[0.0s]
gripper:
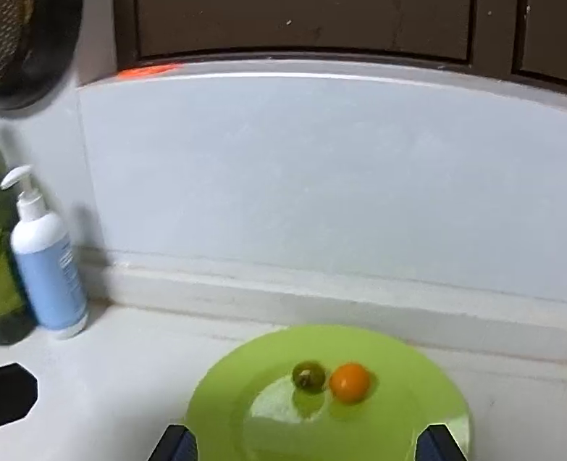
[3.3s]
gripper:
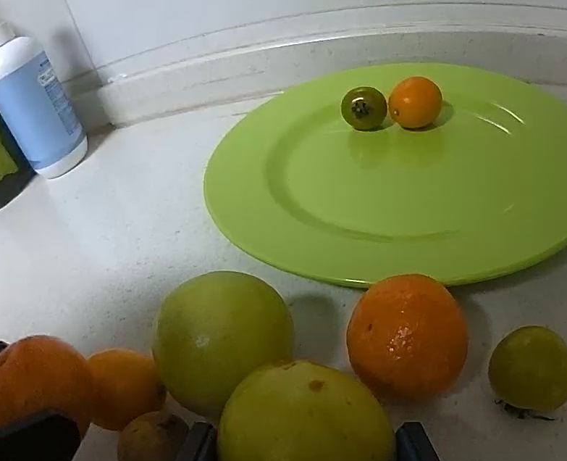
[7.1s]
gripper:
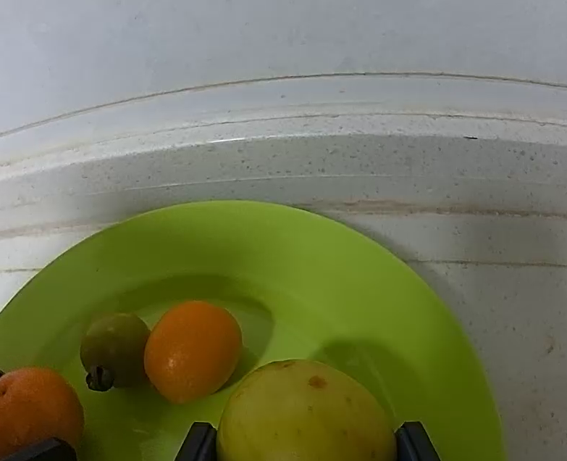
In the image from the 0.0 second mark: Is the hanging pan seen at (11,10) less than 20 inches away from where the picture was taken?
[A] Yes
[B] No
[A]
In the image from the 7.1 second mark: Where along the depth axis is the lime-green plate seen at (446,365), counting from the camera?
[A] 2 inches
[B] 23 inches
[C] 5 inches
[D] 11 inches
[C]
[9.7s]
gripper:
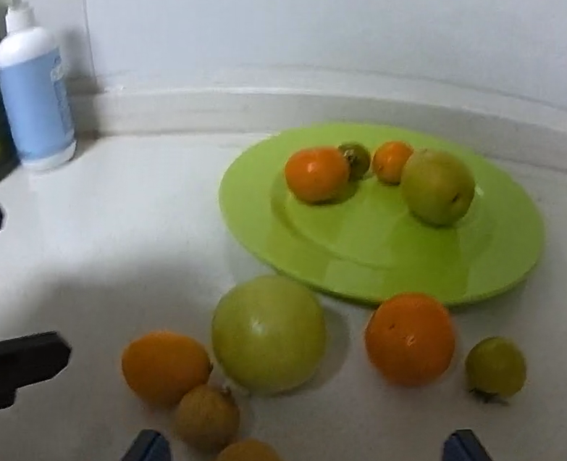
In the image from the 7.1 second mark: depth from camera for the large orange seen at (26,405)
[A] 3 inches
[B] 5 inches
[B]
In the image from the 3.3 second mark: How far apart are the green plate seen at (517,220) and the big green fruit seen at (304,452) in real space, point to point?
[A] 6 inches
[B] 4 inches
[A]
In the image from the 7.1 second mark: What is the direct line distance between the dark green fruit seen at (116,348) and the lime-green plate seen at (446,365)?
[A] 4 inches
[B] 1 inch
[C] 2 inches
[A]
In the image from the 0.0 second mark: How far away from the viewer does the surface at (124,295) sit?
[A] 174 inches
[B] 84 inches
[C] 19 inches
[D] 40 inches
[C]
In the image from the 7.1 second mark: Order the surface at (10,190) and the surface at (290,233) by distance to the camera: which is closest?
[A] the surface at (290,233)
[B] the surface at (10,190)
[A]
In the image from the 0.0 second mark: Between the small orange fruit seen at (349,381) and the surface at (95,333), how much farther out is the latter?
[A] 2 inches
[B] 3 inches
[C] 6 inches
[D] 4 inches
[D]
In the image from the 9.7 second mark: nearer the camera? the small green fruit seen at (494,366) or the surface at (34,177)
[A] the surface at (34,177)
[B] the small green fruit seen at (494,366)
[B]
